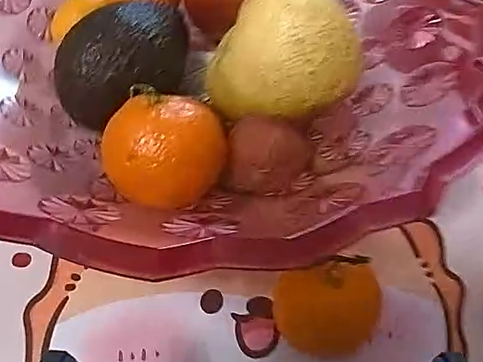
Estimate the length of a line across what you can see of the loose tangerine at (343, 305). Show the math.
Real size ≈ 3.9 cm
Edge pixels: (276, 326), (381, 294)
Apparent size = sqrt((381 - 276)^2 + (326 - 294)^2) = 110 px
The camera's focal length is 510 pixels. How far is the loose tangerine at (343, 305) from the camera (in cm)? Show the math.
Depth = focal length * real size / apparent size = 510 * 3.9 / 110 = 18.1 cm
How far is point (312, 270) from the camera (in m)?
0.17
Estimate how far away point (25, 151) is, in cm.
19.4
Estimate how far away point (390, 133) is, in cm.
20.3
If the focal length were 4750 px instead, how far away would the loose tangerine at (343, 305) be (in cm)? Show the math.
Depth = focal length * real size / apparent size = 4750 * 3.9 / 110 = 168.4 cm
